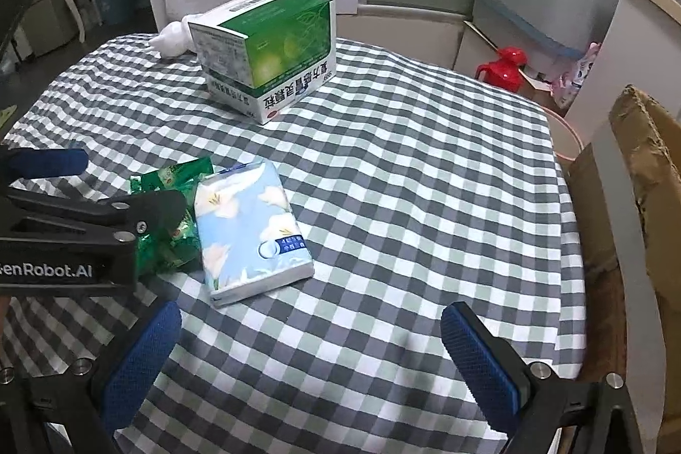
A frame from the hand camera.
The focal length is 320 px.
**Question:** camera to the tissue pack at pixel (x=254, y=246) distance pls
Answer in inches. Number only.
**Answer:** 5.7

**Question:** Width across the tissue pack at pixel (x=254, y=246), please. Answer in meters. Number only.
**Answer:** 0.048

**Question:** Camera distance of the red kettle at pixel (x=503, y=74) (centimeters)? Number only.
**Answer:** 71.7

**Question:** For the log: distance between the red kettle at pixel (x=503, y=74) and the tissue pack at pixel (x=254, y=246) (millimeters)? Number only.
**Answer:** 904

